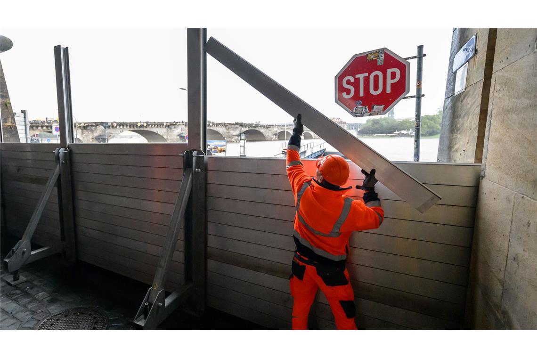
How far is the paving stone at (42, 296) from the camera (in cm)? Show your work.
Endpoints: (35, 298), (49, 294)
Real span: about 18.8 cm
Apparent span = sqrt((49 - 35)^2 + (298 - 294)^2) = 15 px
Focal length: about 250 px
Depth = focal length * real span / apparent span = 250 * 18.8 / 15 = 313.3 cm
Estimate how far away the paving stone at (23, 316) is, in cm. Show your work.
Endpoints: (12, 315), (33, 316)
Real span: about 24.7 cm
Apparent span = sqrt((33 - 12)^2 + (316 - 315)^2) = 21 px
Depth = focal length * real span / apparent span = 250 * 24.7 / 21 = 294.0 cm
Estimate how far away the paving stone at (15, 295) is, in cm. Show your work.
Endpoints: (5, 292), (23, 295)
Real span: about 24.6 cm
Apparent span = sqrt((23 - 5)^2 + (295 - 292)^2) = 18 px
Depth = focal length * real span / apparent span = 250 * 24.6 / 18 = 341.7 cm
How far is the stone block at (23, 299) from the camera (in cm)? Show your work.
Endpoints: (13, 298), (32, 298)
Real span: about 24.7 cm
Apparent span = 32 - 13 = 19 px
Depth = focal length * real span / apparent span = 250 * 24.7 / 19 = 325.0 cm
